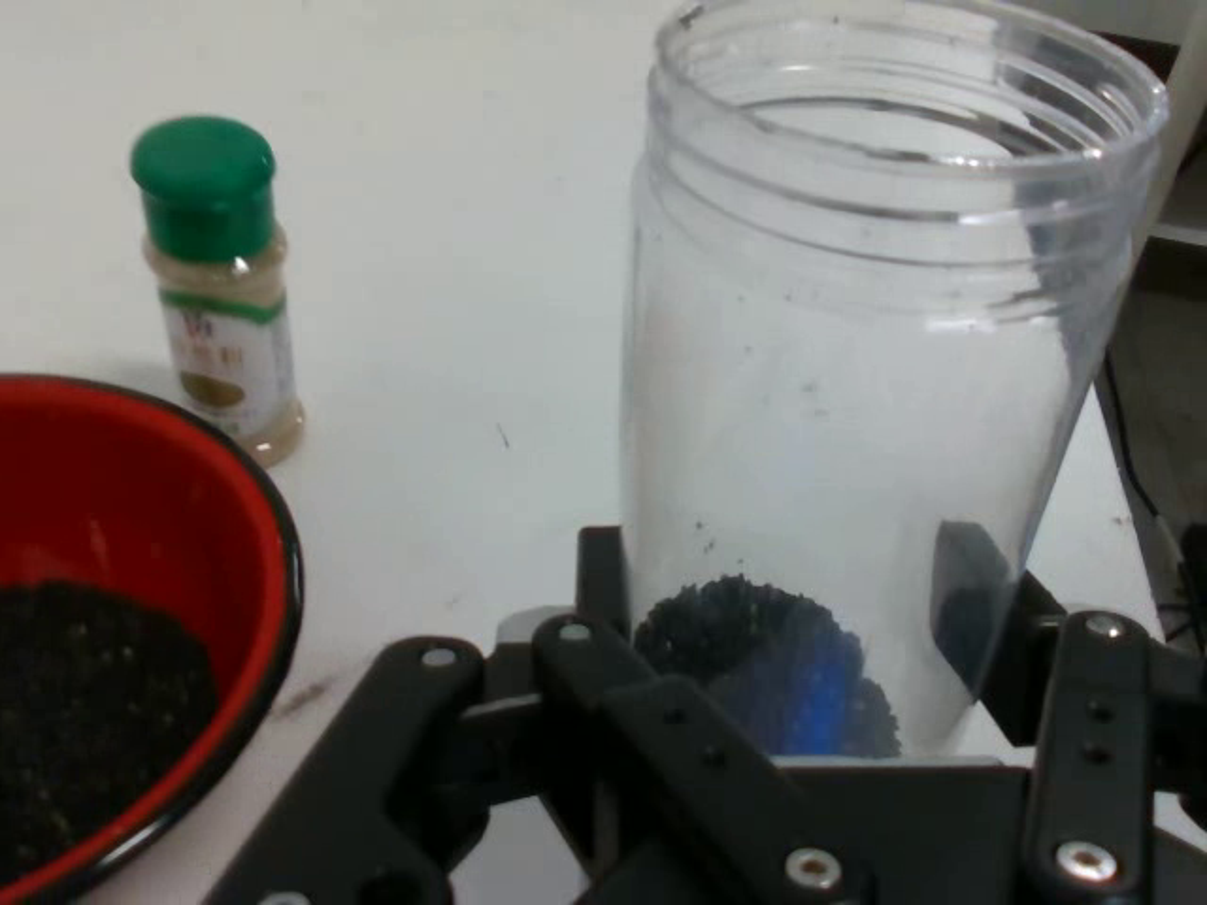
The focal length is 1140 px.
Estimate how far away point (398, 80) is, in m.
0.576
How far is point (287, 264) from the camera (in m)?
0.450
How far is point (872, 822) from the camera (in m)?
0.110
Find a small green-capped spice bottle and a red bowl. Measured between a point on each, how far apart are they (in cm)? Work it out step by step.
Small green-capped spice bottle: pixel (202, 170), depth: about 29.9 cm
Red bowl: pixel (127, 498), depth: about 30.0 cm
Gap across the image: about 8.8 cm
Depth gap = 30.0 - 29.9 = 0.1 cm
Total distance = sqrt(gap across the image^2 + depth gap^2) = sqrt(8.8^2 + 0.1^2) = 8.8 cm
